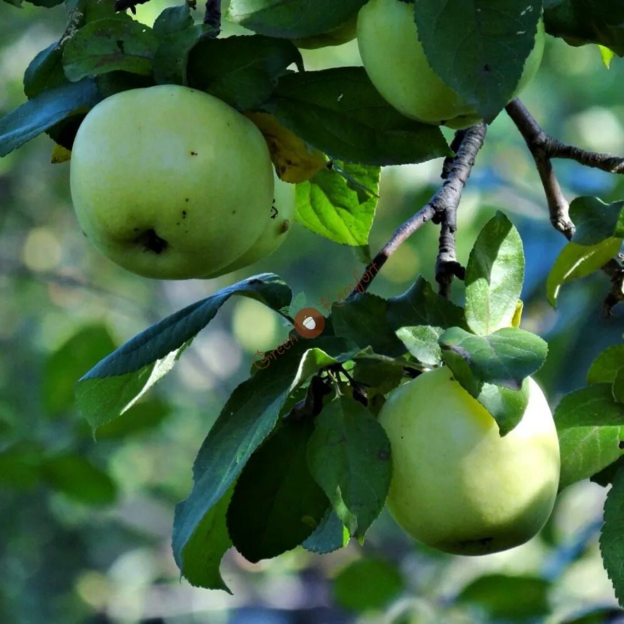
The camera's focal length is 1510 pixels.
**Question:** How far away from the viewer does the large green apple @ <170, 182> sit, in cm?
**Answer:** Around 49.4 centimeters

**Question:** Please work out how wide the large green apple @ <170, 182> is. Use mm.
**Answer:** Around 69 millimeters

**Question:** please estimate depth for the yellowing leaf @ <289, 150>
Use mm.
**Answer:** Around 548 millimeters

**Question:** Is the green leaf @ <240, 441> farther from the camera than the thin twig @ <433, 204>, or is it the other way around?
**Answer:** The thin twig

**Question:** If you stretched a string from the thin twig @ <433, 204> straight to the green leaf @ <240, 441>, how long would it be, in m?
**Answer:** Around 0.151 meters

